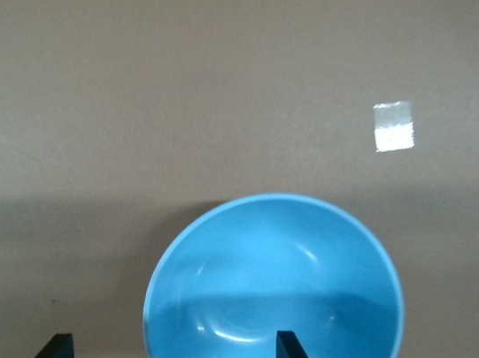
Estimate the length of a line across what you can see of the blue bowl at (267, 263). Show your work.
Physical size ≈ 13.2 cm
Edges: (144, 328), (398, 279)
Apparent size = √((398 - 144)² + (328 - 279)²) = 259 px
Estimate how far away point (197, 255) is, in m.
0.21
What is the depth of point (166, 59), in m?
0.22
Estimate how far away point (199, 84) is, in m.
0.22
